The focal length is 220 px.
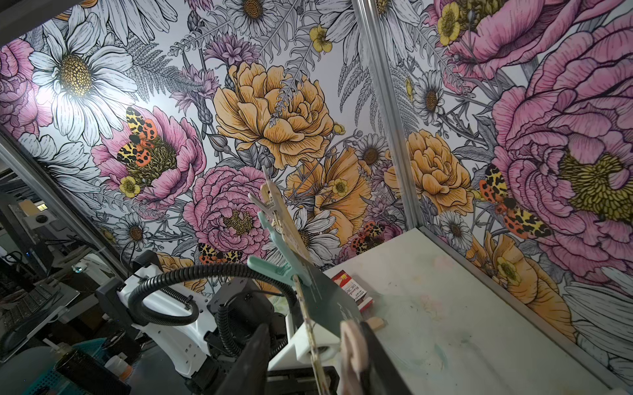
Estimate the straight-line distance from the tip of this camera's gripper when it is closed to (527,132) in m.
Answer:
0.467

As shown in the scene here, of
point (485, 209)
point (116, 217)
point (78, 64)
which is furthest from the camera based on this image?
point (116, 217)

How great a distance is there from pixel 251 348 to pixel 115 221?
86.7 centimetres

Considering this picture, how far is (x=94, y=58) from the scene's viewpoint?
0.557 metres

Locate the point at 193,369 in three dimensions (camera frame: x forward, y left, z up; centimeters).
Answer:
(51.4, 27.4, -35.3)

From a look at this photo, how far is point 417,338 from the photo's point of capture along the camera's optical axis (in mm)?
520

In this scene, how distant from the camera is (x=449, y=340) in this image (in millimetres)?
493

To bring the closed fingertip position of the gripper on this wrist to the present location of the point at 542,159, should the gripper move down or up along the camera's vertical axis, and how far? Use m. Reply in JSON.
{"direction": "up", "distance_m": 0.121}

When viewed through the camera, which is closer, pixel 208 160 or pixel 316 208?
pixel 208 160

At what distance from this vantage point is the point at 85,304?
739mm

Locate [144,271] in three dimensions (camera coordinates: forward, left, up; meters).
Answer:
(0.389, 0.292, -0.106)

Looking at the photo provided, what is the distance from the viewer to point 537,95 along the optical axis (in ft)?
1.068

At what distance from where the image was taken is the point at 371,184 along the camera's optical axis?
0.791 meters

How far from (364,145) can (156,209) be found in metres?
0.701

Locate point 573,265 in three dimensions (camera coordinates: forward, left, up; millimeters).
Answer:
(375, -446, -93)

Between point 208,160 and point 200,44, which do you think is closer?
point 200,44

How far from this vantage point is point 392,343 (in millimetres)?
532

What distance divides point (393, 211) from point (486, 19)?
1.895ft

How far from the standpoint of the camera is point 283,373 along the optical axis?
0.222m

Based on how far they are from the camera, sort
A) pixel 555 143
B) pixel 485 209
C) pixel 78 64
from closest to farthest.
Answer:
pixel 555 143 → pixel 485 209 → pixel 78 64

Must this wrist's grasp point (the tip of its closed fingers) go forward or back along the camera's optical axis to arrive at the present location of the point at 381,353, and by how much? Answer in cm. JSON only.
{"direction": "back", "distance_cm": 2.1}

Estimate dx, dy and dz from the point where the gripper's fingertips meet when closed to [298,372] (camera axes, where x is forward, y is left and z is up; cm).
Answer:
(13.1, 1.4, -10.8)

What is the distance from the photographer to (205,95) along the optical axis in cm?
61.9

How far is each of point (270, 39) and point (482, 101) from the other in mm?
526

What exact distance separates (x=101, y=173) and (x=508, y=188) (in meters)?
1.030

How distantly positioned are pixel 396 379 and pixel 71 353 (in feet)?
3.281
